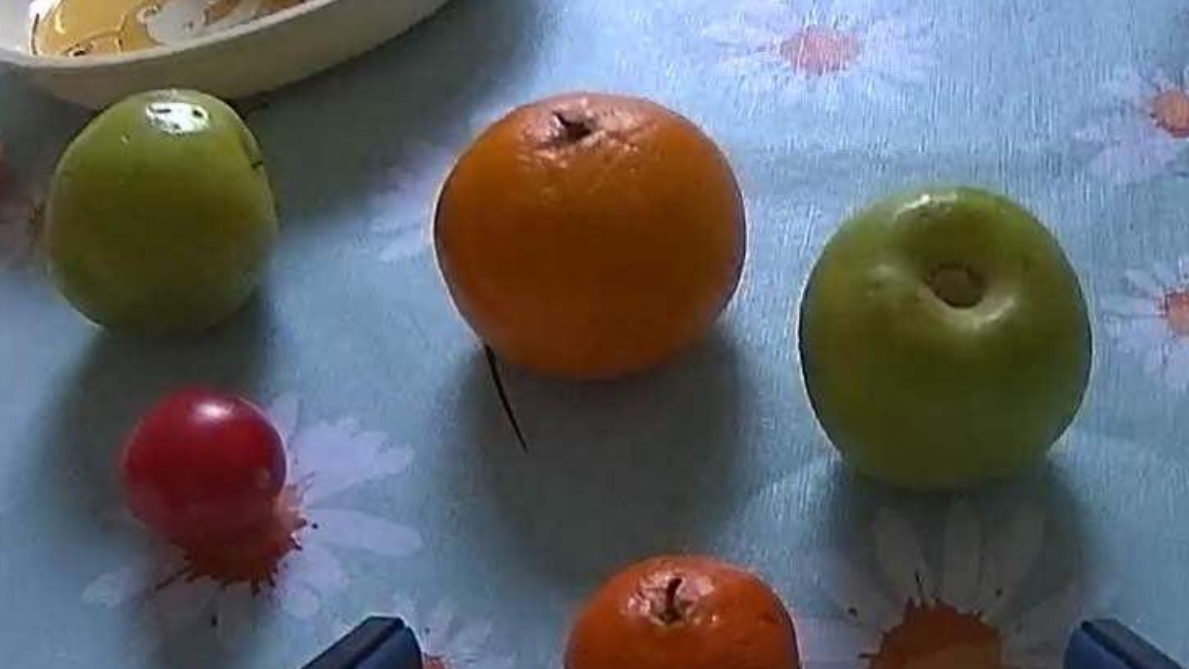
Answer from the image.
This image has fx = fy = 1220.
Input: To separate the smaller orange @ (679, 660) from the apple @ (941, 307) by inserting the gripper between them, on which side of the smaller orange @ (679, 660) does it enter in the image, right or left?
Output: Right.
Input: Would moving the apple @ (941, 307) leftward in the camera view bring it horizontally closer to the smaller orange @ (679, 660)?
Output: Yes.
